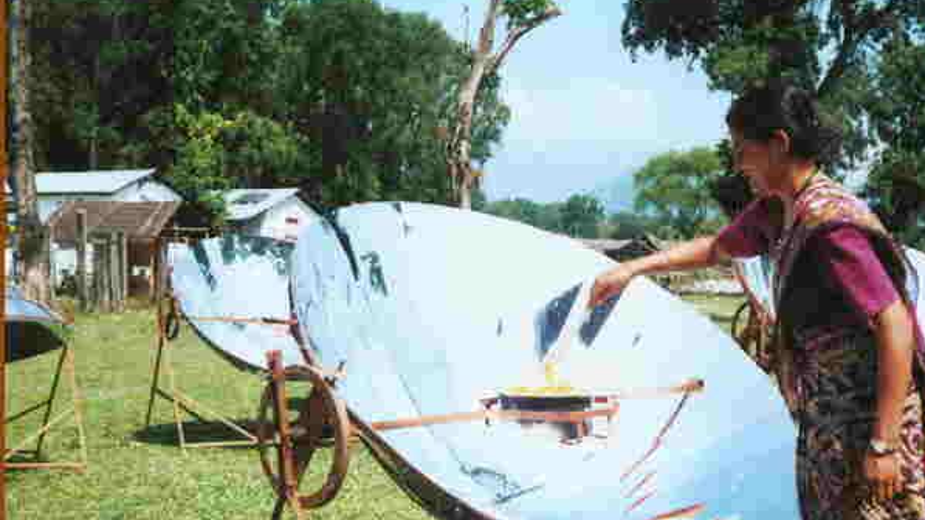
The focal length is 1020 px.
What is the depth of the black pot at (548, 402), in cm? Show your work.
Opposite edges: (494, 402), (592, 402)
Actual size ≈ 37.2 cm
Apparent size = 592 - 494 = 98 px
Distance from the camera = focal length · actual size / apparent size = 1020 · 37.2 / 98 = 387.2 cm
